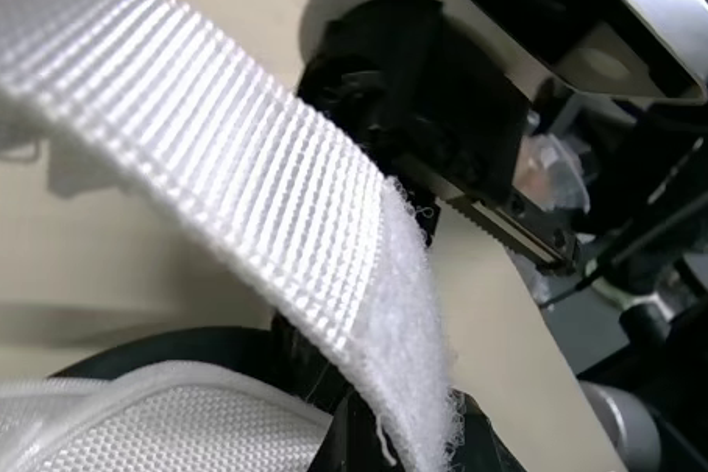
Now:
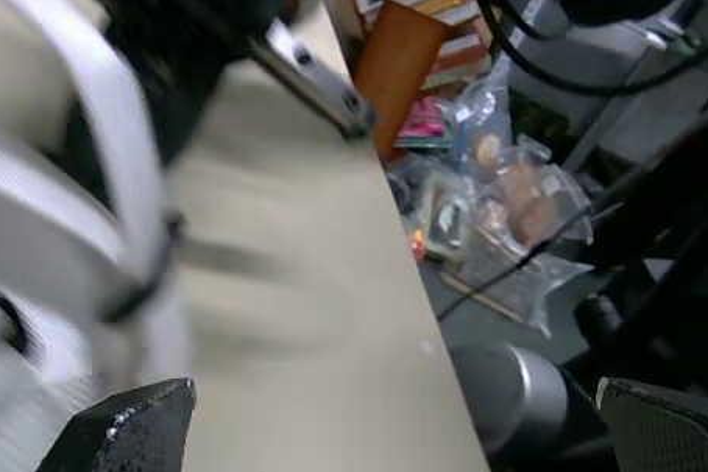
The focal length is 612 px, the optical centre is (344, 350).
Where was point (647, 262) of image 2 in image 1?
[688, 259]
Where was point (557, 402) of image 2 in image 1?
[649, 441]
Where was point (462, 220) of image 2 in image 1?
hidden
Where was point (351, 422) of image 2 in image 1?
out of view
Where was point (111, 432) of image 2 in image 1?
on the gripper
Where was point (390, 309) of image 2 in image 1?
[556, 422]
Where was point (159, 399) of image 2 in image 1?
on the gripper
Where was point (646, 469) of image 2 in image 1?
on the gripper
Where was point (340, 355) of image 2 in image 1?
out of view
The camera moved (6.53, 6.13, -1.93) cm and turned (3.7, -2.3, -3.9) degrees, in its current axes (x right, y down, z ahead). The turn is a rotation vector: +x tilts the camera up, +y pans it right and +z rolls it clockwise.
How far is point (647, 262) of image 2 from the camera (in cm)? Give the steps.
In image 1: (688, 259)
Lens distortion: small
Corrected for the turn = (688, 259) rotated by (-3.7, 2.3, 3.9) degrees = (723, 322)
Shift in x = 723 - 647 = 76 px
Pixels from centre = 723 - 344 = 379 px
Depth = (focal length * move right - pixels from centre * move ahead) / shift = (612 * 6.53 - 379 * (-1.93)) / 76 = (3996.36 - (-731.47)) / 76 = 4727.83 / 76 = 62.2 cm
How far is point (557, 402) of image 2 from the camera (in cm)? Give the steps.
In image 1: (649, 441)
Lens distortion: small
Corrected for the turn = (649, 441) rotated by (-3.7, 2.3, 3.9) degrees = (676, 506)
Shift in x = 676 - 557 = 119 px
Pixels from centre = 676 - 344 = 332 px
Depth = (focal length * move right - pixels from centre * move ahead) / shift = (612 * 6.53 - 332 * (-1.93)) / 119 = (3996.36 - (-640.76)) / 119 = 4637.12 / 119 = 39.0 cm
